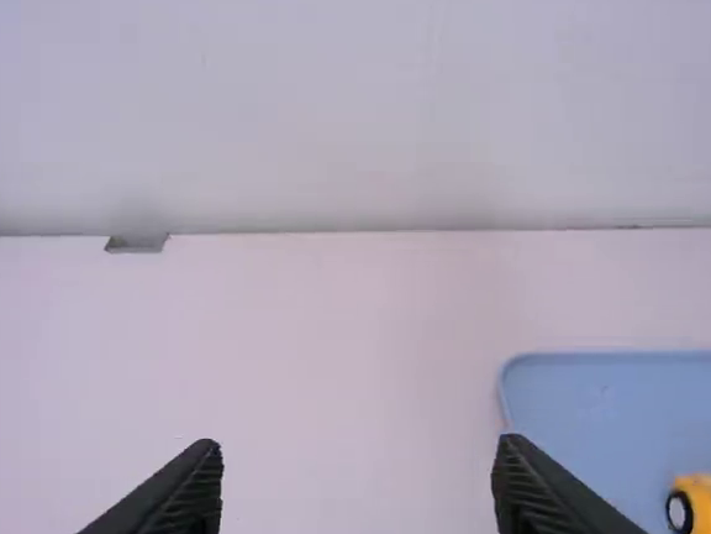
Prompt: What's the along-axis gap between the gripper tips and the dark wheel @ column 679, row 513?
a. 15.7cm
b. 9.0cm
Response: a.

